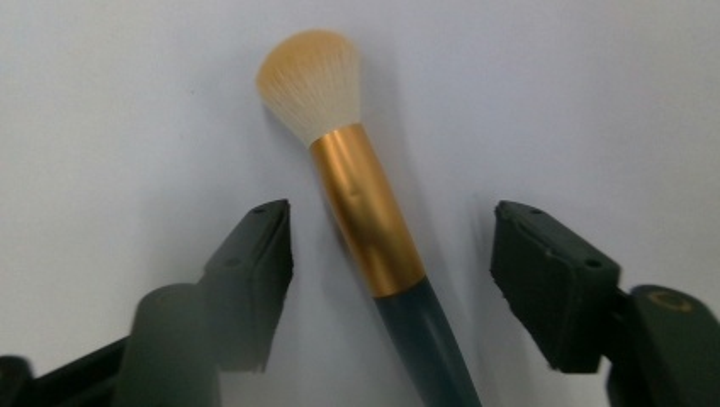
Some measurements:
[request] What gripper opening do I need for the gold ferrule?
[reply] 16 millimeters.
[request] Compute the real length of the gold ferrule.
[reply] 45 millimeters.
